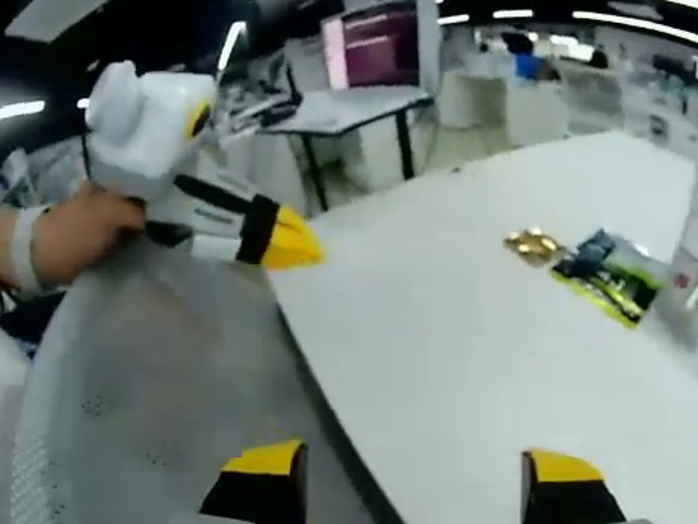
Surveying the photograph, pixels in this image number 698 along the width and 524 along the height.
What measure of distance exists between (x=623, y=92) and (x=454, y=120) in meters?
2.148

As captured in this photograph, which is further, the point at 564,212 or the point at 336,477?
the point at 564,212

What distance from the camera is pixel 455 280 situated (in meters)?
0.320

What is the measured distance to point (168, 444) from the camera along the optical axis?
0.226 metres

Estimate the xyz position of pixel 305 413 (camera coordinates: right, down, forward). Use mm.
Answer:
(-40, 125, 247)

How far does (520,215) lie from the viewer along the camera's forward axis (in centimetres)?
39.7

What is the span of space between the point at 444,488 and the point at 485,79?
11.104 feet

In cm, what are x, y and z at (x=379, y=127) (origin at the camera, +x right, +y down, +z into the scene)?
(16.4, -85.1, 189.2)

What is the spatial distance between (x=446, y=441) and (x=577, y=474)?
14.1 centimetres

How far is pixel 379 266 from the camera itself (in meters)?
0.368

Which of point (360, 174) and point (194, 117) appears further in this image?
point (360, 174)

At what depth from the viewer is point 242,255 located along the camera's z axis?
0.666ft

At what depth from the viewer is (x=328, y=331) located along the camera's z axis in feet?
0.994

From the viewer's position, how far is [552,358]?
0.215m

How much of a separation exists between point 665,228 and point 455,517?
0.499 meters

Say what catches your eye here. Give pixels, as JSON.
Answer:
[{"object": "mesh chair", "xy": [130, 426]}]

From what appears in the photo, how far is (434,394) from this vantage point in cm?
22.1

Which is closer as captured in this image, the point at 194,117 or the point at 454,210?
the point at 194,117
